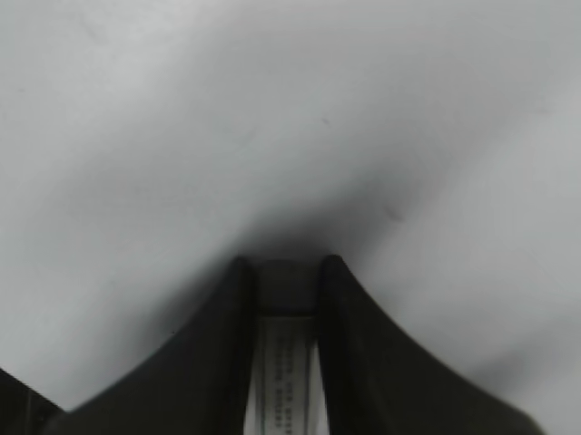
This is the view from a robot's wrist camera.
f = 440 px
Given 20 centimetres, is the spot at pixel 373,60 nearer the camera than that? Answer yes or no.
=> yes
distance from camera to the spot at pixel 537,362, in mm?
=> The depth is 127 millimetres.
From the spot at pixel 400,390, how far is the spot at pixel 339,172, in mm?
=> About 52 millimetres apart.
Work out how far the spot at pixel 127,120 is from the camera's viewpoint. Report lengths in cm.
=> 9.9 centimetres, roughly.
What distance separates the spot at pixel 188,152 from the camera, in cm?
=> I'd estimate 10.2 centimetres.
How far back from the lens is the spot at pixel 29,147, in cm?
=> That's 10.1 centimetres.
